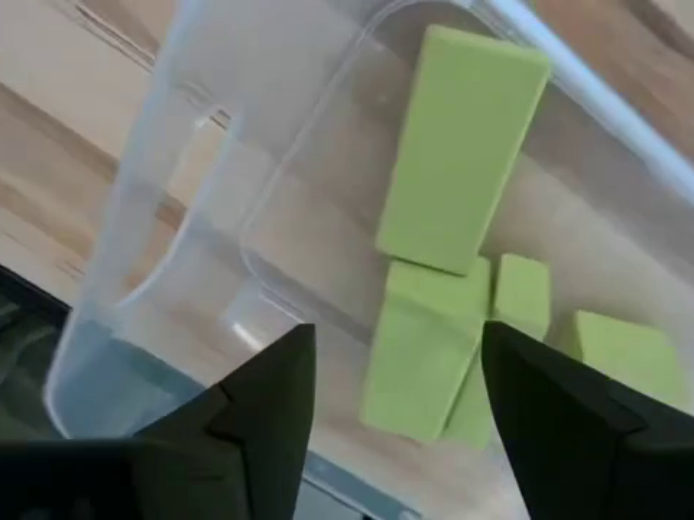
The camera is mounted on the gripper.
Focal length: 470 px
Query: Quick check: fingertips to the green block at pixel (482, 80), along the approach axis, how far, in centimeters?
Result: 2.2 cm or so.
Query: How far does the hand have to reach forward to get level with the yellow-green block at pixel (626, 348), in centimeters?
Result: Still 2.8 cm.
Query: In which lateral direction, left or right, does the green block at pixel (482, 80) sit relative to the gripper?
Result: For the green block at pixel (482, 80), it's right.
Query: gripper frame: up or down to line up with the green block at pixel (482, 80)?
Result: The gripper should go up.
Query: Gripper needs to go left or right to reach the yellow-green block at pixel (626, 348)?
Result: The yellow-green block at pixel (626, 348)? right.
